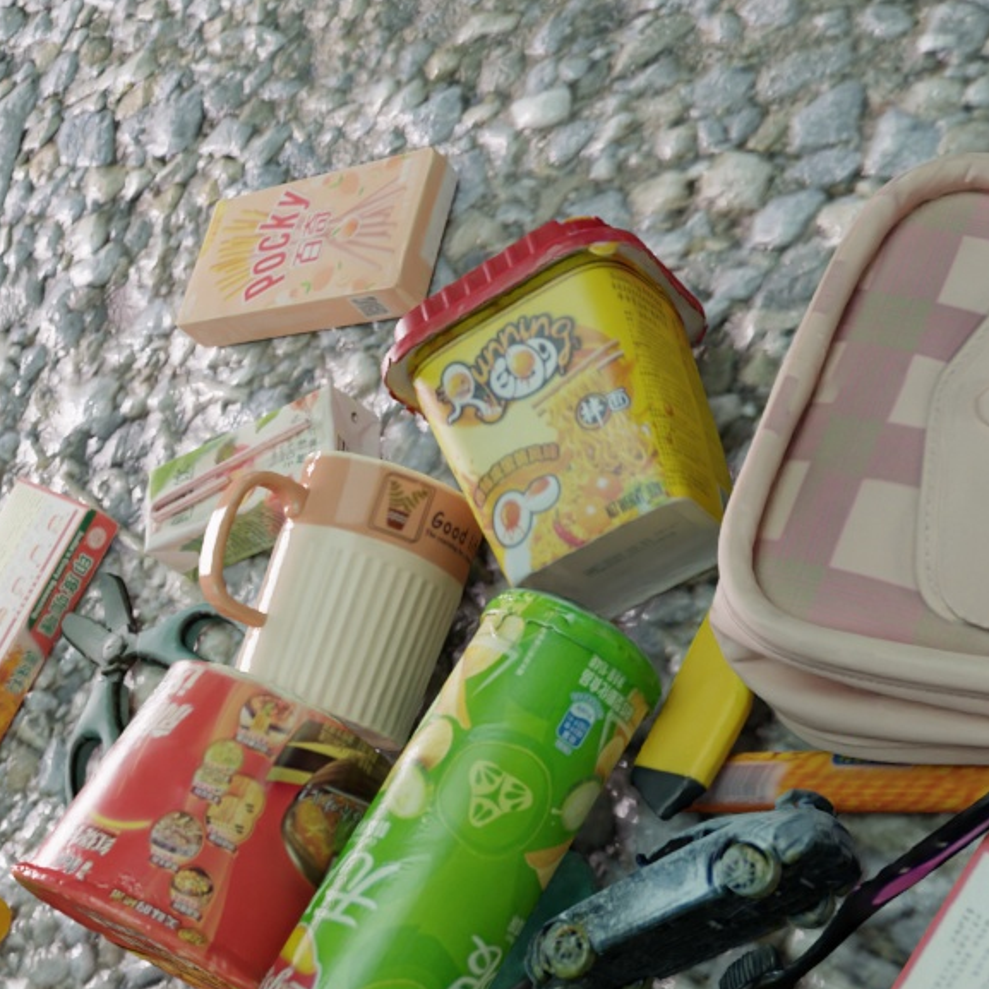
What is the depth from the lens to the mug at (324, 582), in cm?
66.2
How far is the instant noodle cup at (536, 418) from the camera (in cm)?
62.0
